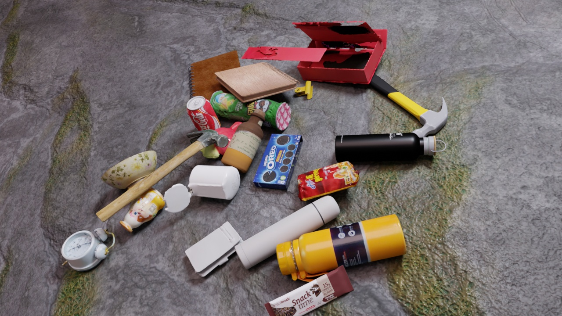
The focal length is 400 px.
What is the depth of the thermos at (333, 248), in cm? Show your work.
Edge pixels: (278, 264), (402, 229)
Actual span across the view ≈ 24.1 cm
Span in pixels = √((402 - 278)² + (264 - 229)²) = 129 px
Depth = focal length · actual span / span in pixels = 400 · 24.1 / 129 = 74.7 cm
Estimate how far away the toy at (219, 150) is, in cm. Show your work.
Edge pixels: (236, 121), (210, 158)
Actual span across the view ≈ 11.5 cm
Span in pixels = √((236 - 210)² + (158 - 121)²) = 45 px
Depth = focal length · actual span / span in pixels = 400 · 11.5 / 45 = 102.2 cm
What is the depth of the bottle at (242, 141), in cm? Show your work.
Edge pixels: (260, 109), (233, 166)
Actual span across the view ≈ 15.3 cm
Span in pixels = √((260 - 233)² + (166 - 109)²) = 63 px
Depth = focal length · actual span / span in pixels = 400 · 15.3 / 63 = 97.1 cm
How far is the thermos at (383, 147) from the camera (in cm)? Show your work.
Edge pixels: (335, 150), (445, 145)
Actual span across the view ≈ 24.4 cm
Span in pixels = √((445 - 335)² + (150 - 145)²) = 110 px
Depth = focal length · actual span / span in pixels = 400 · 24.4 / 110 = 88.7 cm
